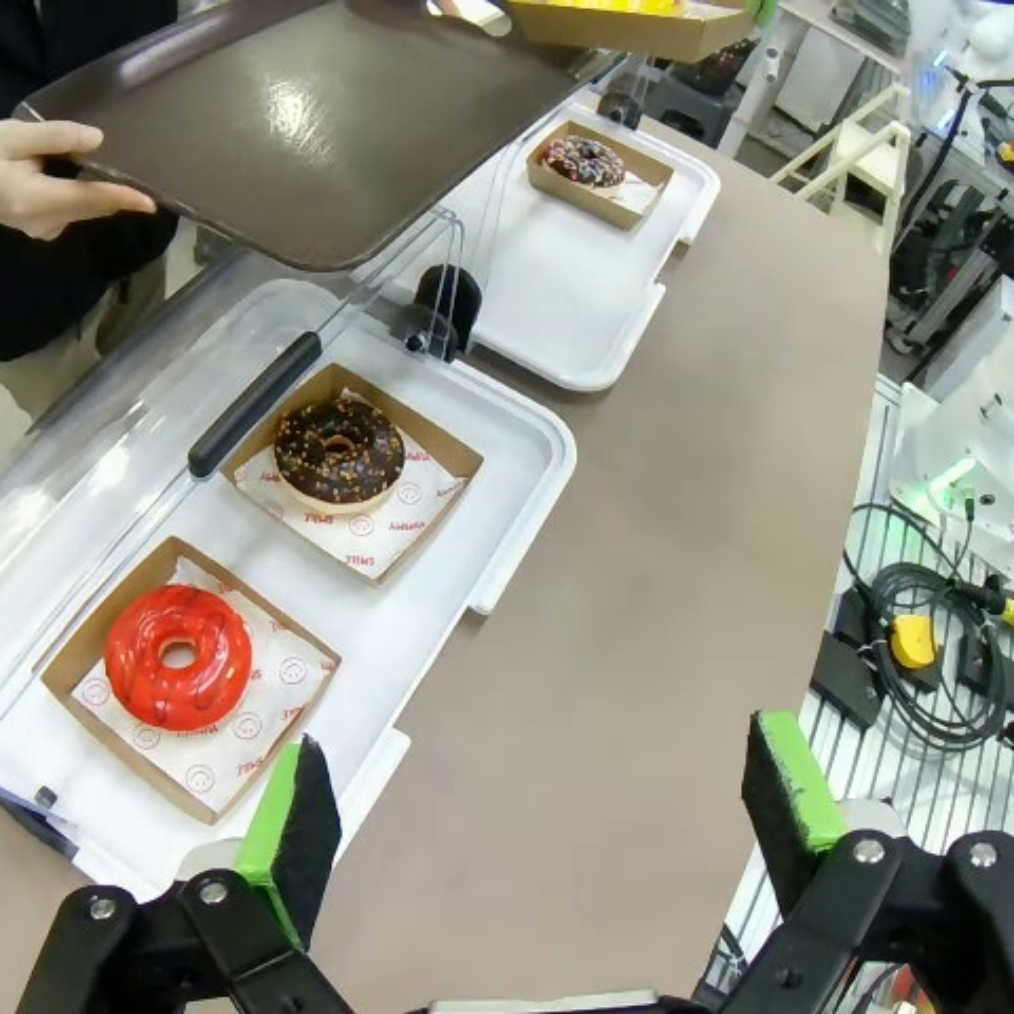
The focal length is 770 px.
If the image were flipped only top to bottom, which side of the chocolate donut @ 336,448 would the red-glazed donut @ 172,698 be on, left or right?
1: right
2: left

2: left

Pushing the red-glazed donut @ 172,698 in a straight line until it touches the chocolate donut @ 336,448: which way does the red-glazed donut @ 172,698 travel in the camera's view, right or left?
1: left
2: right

2: right

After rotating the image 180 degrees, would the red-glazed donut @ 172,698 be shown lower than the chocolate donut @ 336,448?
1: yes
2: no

2: no

